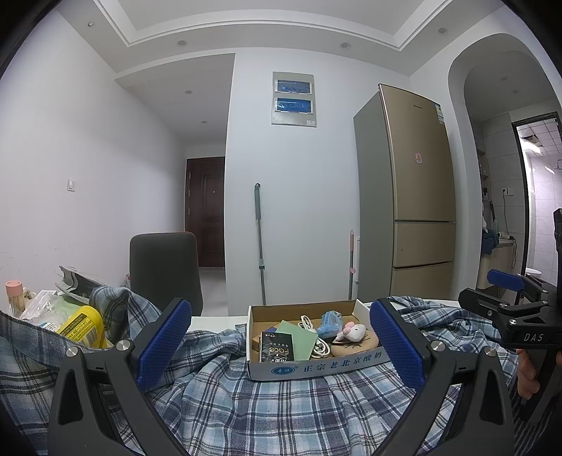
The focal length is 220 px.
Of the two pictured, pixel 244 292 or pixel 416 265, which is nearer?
pixel 416 265

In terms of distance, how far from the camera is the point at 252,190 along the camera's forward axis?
1.428 metres

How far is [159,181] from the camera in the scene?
9.080ft

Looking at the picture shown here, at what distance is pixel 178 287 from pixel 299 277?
0.828 metres

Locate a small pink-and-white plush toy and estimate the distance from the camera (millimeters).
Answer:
[353,332], 311 millimeters

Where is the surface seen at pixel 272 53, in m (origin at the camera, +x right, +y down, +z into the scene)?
(-0.068, -1.549, 1.337)

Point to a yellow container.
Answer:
[82, 325]

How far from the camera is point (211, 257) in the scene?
3.927m

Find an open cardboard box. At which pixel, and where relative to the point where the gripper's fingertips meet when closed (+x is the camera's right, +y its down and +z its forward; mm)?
[308,366], offset (39, 146, 129)

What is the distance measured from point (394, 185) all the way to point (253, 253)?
0.983 m

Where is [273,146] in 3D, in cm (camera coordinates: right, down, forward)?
(-5.4, -63.4, 141.7)

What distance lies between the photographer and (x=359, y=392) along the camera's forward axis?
0.218 m

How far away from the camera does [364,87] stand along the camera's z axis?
142.8 cm

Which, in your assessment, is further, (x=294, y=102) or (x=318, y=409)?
(x=294, y=102)

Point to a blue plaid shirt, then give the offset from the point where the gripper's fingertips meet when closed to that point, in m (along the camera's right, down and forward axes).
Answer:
(267, 402), offset (-0.016, 0.173, 0.081)

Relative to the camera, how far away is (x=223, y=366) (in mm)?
266

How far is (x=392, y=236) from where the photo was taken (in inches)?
41.65

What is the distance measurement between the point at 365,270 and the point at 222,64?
217.3 cm

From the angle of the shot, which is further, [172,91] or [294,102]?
[172,91]

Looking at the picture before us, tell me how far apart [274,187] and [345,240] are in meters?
0.623

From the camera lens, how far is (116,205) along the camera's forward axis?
1.745 meters
